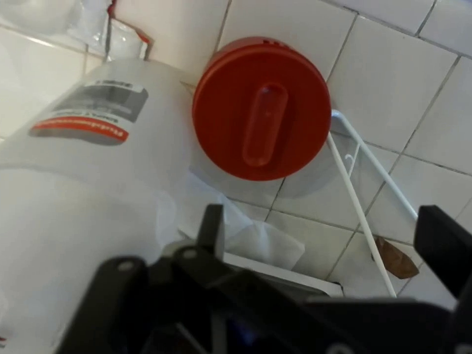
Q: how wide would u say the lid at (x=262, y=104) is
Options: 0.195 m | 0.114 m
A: 0.114 m
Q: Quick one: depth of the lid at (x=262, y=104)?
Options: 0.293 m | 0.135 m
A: 0.293 m
